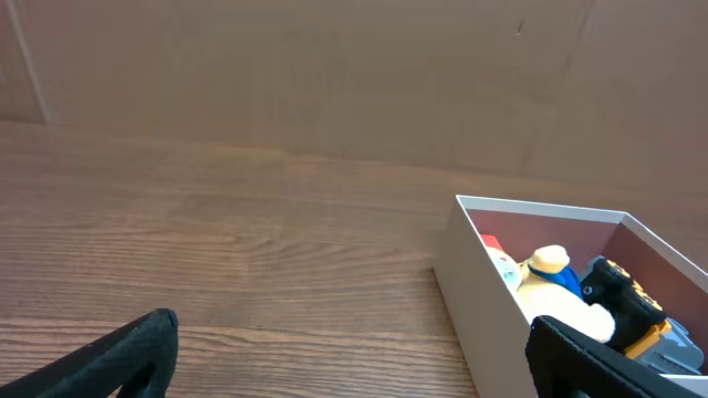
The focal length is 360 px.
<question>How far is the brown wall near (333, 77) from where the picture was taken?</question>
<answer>around 555 millimeters</answer>
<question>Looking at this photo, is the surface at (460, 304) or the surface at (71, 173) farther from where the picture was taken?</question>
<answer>the surface at (71, 173)</answer>
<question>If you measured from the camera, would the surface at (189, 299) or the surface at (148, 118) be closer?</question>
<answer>the surface at (189, 299)</answer>
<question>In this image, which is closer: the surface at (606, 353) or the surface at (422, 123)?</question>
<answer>the surface at (606, 353)</answer>
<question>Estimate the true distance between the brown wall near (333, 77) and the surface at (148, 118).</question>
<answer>around 303 millimeters</answer>
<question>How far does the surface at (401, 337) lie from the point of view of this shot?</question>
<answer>around 308 millimeters</answer>
